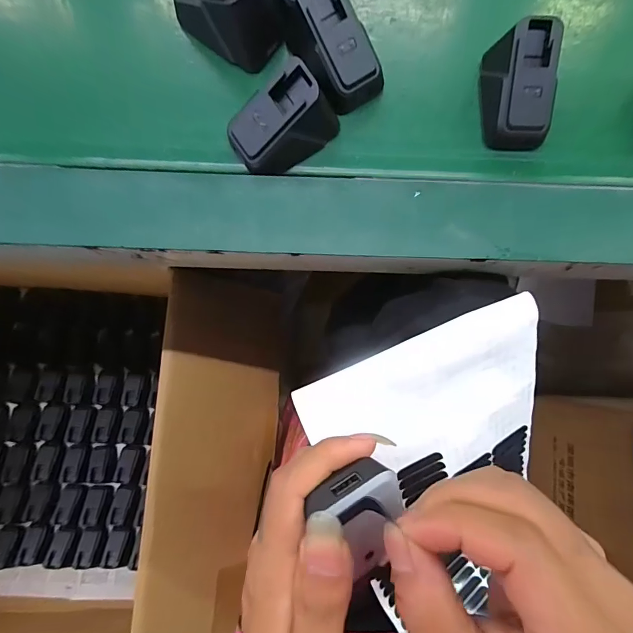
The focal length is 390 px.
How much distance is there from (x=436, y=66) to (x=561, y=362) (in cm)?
99.8

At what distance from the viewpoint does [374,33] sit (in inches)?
11.25

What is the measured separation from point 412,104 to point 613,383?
1006 millimetres

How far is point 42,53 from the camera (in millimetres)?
1687

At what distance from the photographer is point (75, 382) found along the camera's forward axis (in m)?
0.740

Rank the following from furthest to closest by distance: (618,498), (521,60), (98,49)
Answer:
(98,49)
(618,498)
(521,60)

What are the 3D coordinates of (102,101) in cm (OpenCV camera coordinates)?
(-95.2, -96.2, 192.3)

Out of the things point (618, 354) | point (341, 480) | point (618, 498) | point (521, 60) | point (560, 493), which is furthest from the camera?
point (618, 354)

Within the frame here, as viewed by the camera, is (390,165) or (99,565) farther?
(99,565)

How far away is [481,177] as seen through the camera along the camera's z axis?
0.270 m

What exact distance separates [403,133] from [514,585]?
270mm

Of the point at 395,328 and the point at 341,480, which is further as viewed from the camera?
the point at 395,328

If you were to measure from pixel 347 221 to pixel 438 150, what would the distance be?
86 mm

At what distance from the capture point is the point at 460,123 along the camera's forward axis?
275 mm

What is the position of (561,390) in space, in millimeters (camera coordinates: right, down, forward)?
(681, 207, 1027)

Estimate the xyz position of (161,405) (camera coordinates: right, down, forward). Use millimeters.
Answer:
(-201, 120, 534)

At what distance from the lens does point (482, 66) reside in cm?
27.5

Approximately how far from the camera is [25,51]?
1622 millimetres

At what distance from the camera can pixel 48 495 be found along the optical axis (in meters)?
0.711

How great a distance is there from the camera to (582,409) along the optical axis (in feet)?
2.353

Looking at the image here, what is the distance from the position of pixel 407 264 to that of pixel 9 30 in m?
1.929

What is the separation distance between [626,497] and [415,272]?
0.655 metres

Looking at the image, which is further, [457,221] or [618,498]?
[618,498]
